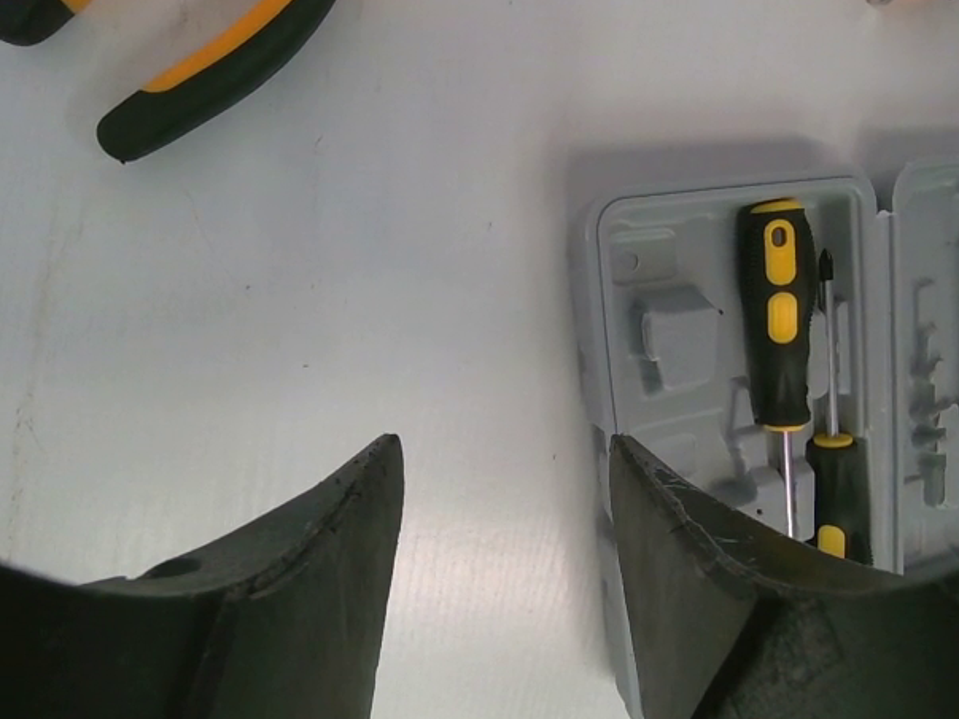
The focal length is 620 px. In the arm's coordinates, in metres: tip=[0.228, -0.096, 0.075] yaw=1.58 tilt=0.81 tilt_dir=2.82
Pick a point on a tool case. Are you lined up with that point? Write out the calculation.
Tool case: pixel (927, 261)
Where the gripper would land if it went straight down: (444, 406)
Error right in the picture: about 0.212 m
Error up in the picture: about 0.050 m
Picture right, in the arm's axes = (cos(yaw), sin(yaw)) = (cos(1.58), sin(1.58)) = (-0.009, 1.000)
Picture up, in the arm's axes = (-sin(yaw), cos(yaw)) = (-1.000, -0.009)
Move = error right * picture right + error up * picture up = 0.212 * (-0.009, 1.000) + 0.050 * (-1.000, -0.009) = (-0.052, 0.212) m
New position = tip + move = (0.228, -0.096) + (-0.052, 0.212) = (0.176, 0.116) m
Length of the move = sqrt((-0.052)^2 + 0.212^2) = 0.218 m
Lined up (within 0.02 m)? 0.218 >= 0.02, so no
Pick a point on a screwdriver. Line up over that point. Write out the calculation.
Screwdriver: pixel (775, 237)
Where the gripper would land if it went straight down: (444, 406)
Error right in the picture: about 0.116 m
Error up in the picture: about 0.057 m
Picture right, in the arm's axes = (cos(yaw), sin(yaw)) = (cos(1.58), sin(1.58)) = (-0.009, 1.000)
Picture up, in the arm's axes = (-sin(yaw), cos(yaw)) = (-1.000, -0.009)
Move = error right * picture right + error up * picture up = 0.116 * (-0.009, 1.000) + 0.057 * (-1.000, -0.009) = (-0.058, 0.115) m
New position = tip + move = (0.228, -0.096) + (-0.058, 0.115) = (0.170, 0.019) m
Length of the move = sqrt((-0.058)^2 + 0.115^2) = 0.129 m
Lined up already (within 0.02 m)? 0.129 >= 0.02, so no
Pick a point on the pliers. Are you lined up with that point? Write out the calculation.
Pliers: pixel (234, 64)
Where the gripper would land if it went straight down: (444, 406)
Error right in the picture: about -0.059 m
Error up in the picture: about 0.100 m
Picture right, in the arm's axes = (cos(yaw), sin(yaw)) = (cos(1.58), sin(1.58)) = (-0.009, 1.000)
Picture up, in the arm's axes = (-sin(yaw), cos(yaw)) = (-1.000, -0.009)
Move = error right * picture right + error up * picture up = -0.059 * (-0.009, 1.000) + 0.100 * (-1.000, -0.009) = (-0.099, -0.060) m
New position = tip + move = (0.228, -0.096) + (-0.099, -0.060) = (0.129, -0.156) m
Length of the move = sqrt((-0.099)^2 + (-0.060)^2) = 0.116 m
Lined up (within 0.02 m)? 0.116 >= 0.02, so no
